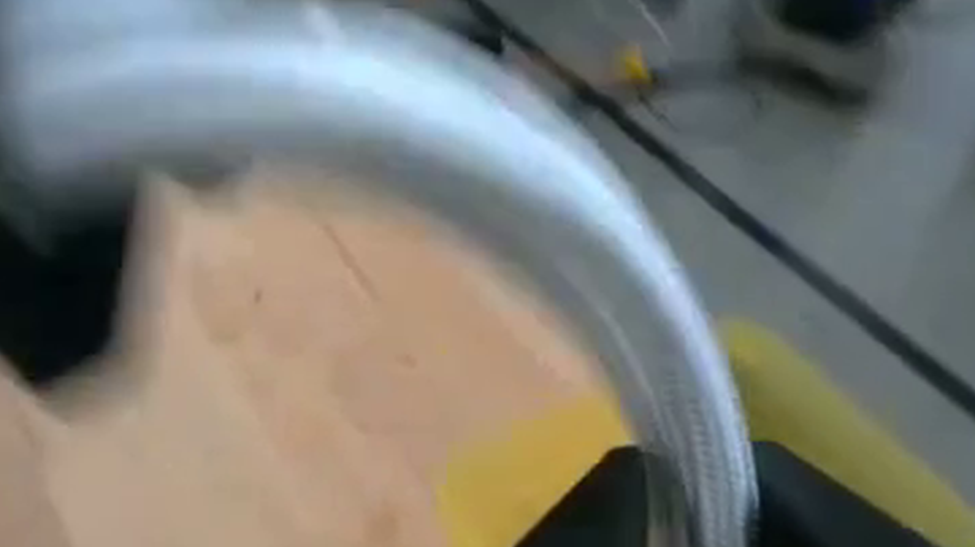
**How far would the fingers have to move in a straight line to touch the coil located at column 686, row 486 (millimetres)? Roughly is fine. Answer in a sentence.**
The separation between the fingertips and the coil located at column 686, row 486 measures 15 mm.

